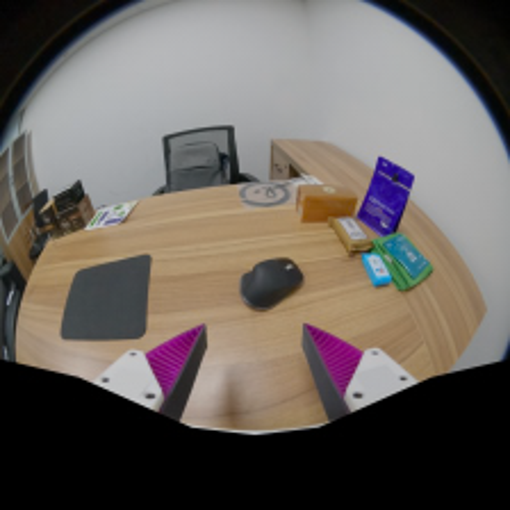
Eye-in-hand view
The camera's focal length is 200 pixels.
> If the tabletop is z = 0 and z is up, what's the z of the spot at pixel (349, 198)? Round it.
3 inches.
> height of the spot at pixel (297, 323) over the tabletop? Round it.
0 inches.
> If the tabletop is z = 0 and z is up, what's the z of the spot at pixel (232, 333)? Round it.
0 inches.
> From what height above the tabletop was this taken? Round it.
12 inches.
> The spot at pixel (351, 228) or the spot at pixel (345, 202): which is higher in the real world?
The spot at pixel (345, 202).
